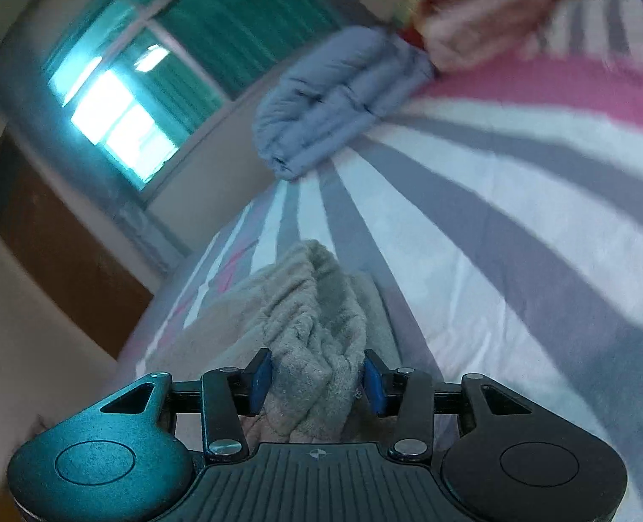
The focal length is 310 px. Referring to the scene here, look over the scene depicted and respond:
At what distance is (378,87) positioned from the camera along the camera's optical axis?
0.729 metres

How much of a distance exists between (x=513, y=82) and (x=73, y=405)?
9.039 ft

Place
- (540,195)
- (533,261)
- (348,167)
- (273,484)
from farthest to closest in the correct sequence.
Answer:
(348,167)
(540,195)
(533,261)
(273,484)

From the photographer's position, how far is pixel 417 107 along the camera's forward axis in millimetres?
613

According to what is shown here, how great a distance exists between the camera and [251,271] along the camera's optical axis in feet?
1.654

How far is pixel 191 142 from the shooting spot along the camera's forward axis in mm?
1576

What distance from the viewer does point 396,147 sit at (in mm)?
486

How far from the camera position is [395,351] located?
175 mm

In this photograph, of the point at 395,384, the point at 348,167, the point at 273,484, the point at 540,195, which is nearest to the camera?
the point at 273,484

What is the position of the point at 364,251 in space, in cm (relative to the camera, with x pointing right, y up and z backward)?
(4.2, 0.9, -30.6)

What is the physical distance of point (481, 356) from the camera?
5.53 inches

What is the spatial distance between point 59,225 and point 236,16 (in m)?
1.743

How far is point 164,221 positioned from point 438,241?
181.5 centimetres

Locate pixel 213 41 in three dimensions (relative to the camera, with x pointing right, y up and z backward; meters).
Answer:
(-0.607, 1.262, -1.394)

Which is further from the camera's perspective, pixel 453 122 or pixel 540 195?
pixel 453 122

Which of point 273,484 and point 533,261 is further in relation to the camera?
point 533,261

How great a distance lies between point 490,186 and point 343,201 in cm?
24.5

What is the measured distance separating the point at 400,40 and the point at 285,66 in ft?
3.304

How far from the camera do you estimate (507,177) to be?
9.08 inches

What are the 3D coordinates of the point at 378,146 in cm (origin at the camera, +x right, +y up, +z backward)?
(10.5, 21.5, -55.6)

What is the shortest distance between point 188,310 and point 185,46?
1622 mm

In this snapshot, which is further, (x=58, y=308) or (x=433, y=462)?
(x=58, y=308)

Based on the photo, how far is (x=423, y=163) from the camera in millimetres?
367
